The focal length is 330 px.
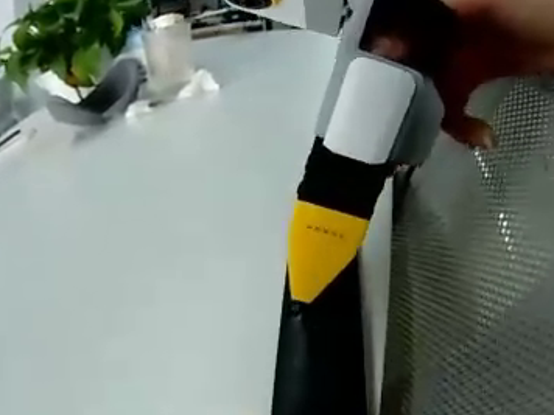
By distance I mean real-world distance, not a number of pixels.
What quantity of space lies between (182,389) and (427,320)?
0.13m

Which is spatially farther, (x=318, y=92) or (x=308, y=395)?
(x=318, y=92)

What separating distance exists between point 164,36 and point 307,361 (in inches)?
20.16

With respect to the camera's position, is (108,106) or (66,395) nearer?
(66,395)

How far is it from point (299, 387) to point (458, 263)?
0.345ft

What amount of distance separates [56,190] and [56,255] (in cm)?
13.4

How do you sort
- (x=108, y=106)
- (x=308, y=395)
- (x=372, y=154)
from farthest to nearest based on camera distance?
(x=108, y=106), (x=308, y=395), (x=372, y=154)

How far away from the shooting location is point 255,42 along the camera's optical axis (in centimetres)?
94.1

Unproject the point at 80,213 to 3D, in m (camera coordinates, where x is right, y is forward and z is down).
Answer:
(-0.185, 0.269, -0.001)

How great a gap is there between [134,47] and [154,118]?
0.648ft

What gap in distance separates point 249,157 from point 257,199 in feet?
0.23

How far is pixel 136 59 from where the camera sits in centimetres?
50.5

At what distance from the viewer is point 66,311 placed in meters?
0.18

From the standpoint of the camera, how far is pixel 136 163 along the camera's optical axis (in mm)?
326

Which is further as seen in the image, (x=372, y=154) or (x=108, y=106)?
(x=108, y=106)

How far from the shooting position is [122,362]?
145mm

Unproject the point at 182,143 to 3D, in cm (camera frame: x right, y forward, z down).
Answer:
(-10.3, 34.6, -7.1)

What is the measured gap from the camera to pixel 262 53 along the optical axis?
0.74 meters

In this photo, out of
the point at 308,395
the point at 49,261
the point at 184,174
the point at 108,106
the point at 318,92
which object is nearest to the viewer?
the point at 308,395

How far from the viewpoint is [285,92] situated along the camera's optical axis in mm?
449

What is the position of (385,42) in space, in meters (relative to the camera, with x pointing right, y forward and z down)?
(0.028, 0.080, -0.047)

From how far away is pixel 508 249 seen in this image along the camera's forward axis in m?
0.12

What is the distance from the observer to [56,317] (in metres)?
0.17
